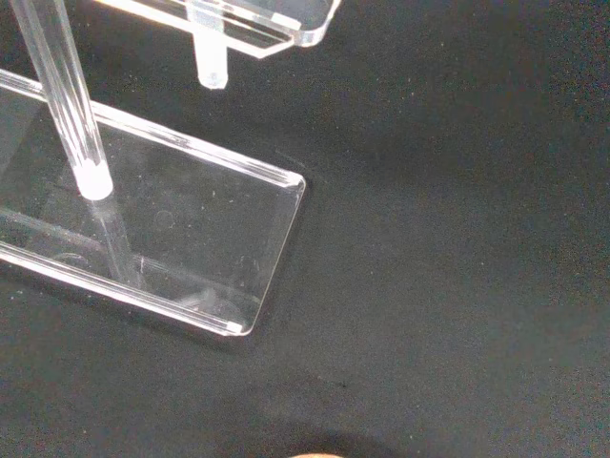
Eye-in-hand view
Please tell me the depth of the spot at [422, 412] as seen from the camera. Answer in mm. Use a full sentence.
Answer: The spot at [422, 412] appears at a camera distance of 277 millimeters.
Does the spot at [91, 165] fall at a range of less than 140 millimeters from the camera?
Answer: No
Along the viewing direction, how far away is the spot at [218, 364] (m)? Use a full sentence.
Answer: The estimated depth of the spot at [218, 364] from the camera is 0.272 meters.
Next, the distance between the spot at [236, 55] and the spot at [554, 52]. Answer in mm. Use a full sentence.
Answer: Going straight from the spot at [236, 55] to the spot at [554, 52] covers 218 millimeters.
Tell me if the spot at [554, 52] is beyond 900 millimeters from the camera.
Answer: No
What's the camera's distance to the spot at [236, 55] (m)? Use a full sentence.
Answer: The spot at [236, 55] has a depth from the camera of 0.359 meters.
